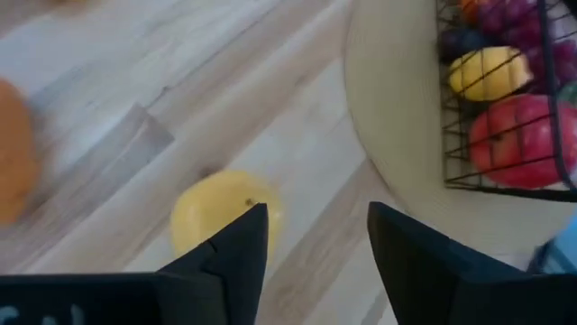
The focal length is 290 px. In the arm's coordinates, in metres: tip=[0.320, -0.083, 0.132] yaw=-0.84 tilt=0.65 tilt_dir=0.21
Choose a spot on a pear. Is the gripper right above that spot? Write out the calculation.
Pear: pixel (217, 212)
Where the gripper would land: (243, 221)
Gap right in the image ≈ -0.026 m
Gap up in the image ≈ 0.005 m
Image right, in the arm's axes = (cos(yaw), sin(yaw)) = (cos(-0.84), sin(-0.84)) = (0.667, -0.745)
Image up, in the arm's axes = (-sin(yaw), cos(yaw)) = (0.745, 0.667)
Move = gap right × image right + gap up × image up = -0.026 × (0.667, -0.745) + 0.005 × (0.745, 0.667) = (-0.014, 0.023) m
Goal = tip + move = (0.320, -0.083) + (-0.014, 0.023) = (0.306, -0.060) m
Length of the move = √((-0.014)² + 0.023²) = 0.027 m
Lined up (within 0.02 m)? 0.027 ≥ 0.02, so no
